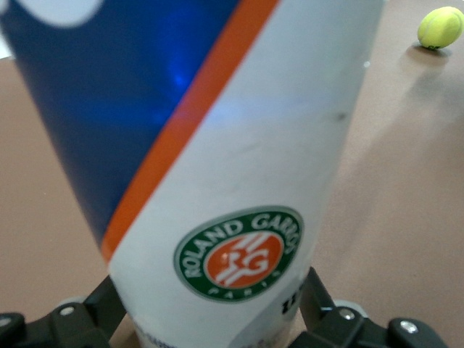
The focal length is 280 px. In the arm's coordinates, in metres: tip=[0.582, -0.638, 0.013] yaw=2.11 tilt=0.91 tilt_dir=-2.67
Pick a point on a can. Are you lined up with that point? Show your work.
Can: pixel (196, 115)
Going straight down, the gripper lands at: (216, 283)
Offset right in the image ≈ -0.008 m
Offset up in the image ≈ -0.016 m (as if seen from straight overhead; perspective puts the point's pixel above the landing spot)
Image right, in the arm's axes = (cos(yaw), sin(yaw)) = (cos(2.11), sin(2.11)) = (-0.513, 0.858)
Image up, in the arm's axes = (-sin(yaw), cos(yaw)) = (-0.858, -0.513)
Move = offset right × image right + offset up × image up = -0.008 × (-0.513, 0.858) + (-0.016) × (-0.858, -0.513) = (0.018, 0.001) m
Target = tip + move = (0.582, -0.638) + (0.018, 0.001) = (0.600, -0.637) m
Length of the move = √(0.018² + 0.001²) = 0.018 m
Lined up (within 0.02 m)? 0.018 < 0.02, so yes
